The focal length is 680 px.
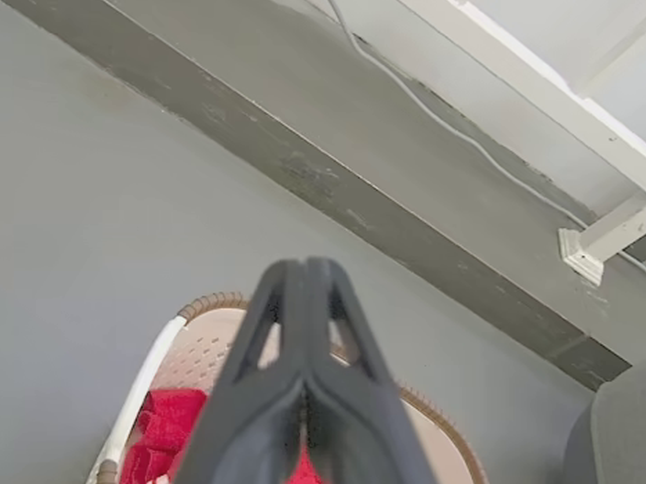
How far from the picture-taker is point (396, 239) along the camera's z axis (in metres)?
0.840

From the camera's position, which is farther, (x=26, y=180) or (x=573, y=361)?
(x=573, y=361)

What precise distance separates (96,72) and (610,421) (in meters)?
0.662

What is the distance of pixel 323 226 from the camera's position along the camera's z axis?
0.819m

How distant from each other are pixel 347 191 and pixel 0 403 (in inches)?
18.08

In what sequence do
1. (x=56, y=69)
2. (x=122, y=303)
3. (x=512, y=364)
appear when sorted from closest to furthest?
(x=122, y=303), (x=56, y=69), (x=512, y=364)

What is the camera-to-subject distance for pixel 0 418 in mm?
472

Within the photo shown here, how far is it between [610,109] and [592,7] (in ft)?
0.572

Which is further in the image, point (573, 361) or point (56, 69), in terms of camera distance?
point (573, 361)

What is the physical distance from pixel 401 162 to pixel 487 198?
0.522ft

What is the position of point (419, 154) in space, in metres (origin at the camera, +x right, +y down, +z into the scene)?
(0.128, -0.119, 0.913)

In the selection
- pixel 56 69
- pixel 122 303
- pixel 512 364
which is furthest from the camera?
pixel 512 364

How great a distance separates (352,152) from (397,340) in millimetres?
230

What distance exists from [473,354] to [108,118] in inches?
20.18

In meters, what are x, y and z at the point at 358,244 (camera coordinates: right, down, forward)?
(0.043, 0.002, 0.838)

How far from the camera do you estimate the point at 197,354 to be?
0.520 meters

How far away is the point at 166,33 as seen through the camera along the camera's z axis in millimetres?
734

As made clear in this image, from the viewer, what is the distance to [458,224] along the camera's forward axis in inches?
33.90

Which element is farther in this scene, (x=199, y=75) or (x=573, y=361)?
(x=573, y=361)

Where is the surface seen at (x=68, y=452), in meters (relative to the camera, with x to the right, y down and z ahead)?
(-0.189, 0.156, 0.485)

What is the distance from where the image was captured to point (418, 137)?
3.096 feet

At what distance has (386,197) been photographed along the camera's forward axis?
0.805 metres

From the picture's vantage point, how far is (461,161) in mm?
980
